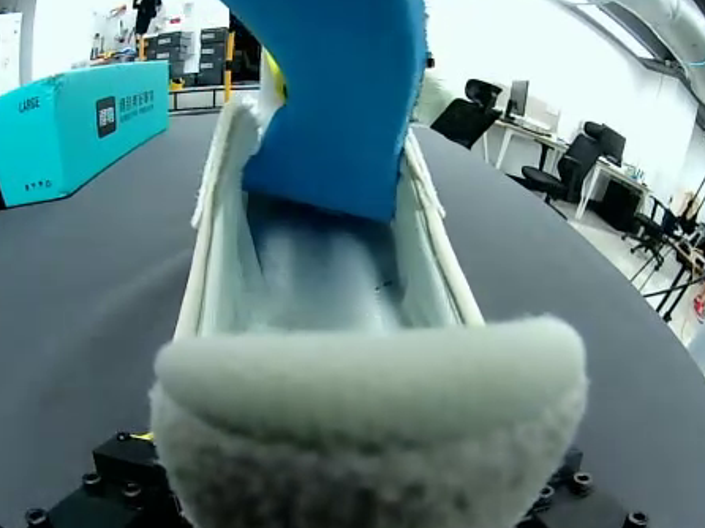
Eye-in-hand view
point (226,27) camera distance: 2.00 metres
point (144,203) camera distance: 0.29 metres
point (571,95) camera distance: 2.94 metres
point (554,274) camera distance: 0.29 metres
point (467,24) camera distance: 2.51 metres
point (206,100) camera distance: 2.62 metres
